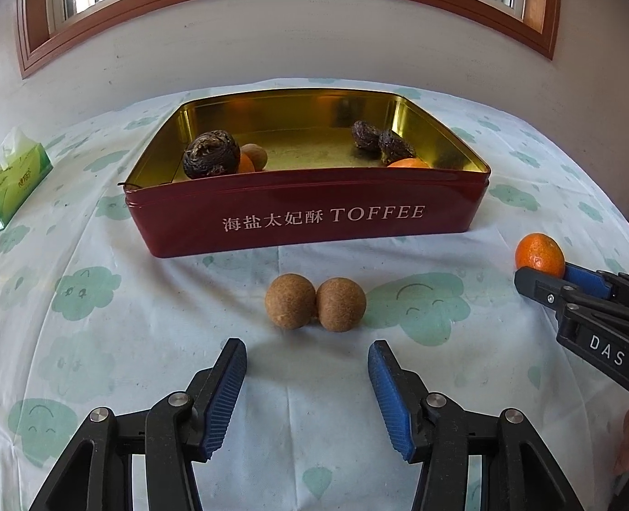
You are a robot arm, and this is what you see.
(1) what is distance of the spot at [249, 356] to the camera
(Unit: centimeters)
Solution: Maybe 12.2 cm.
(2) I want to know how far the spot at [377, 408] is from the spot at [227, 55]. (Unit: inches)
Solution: It's about 27.2 in.
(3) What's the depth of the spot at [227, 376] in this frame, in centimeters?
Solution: Approximately 9.1 cm.
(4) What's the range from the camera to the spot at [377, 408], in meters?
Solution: 0.108 m from the camera.
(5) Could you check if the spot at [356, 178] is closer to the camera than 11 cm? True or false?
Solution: false
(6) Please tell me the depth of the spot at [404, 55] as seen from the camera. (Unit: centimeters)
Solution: Around 52.1 cm.
